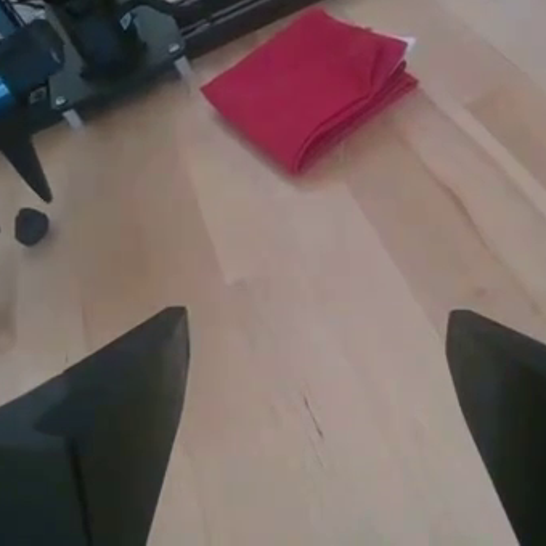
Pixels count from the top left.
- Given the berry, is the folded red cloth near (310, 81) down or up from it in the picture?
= up
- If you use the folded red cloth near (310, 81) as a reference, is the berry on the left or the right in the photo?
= left
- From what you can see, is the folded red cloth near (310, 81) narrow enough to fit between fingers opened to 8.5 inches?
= yes
